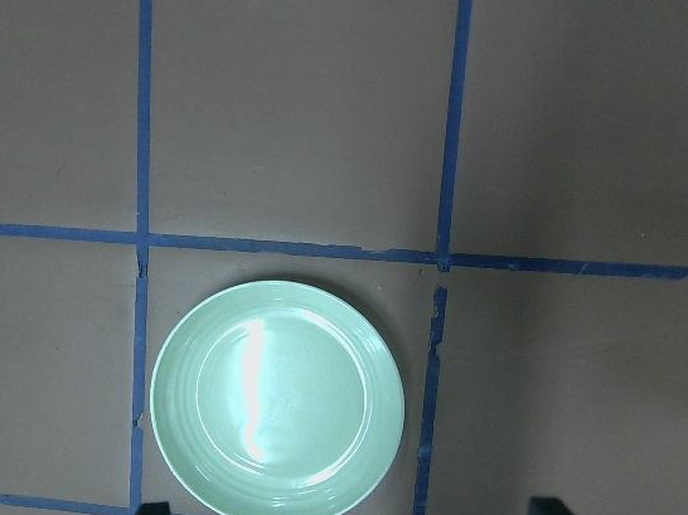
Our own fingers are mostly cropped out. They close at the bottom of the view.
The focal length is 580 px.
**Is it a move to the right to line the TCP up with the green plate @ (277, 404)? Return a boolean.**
false

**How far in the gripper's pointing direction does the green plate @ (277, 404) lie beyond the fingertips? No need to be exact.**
Around 13 in forward.

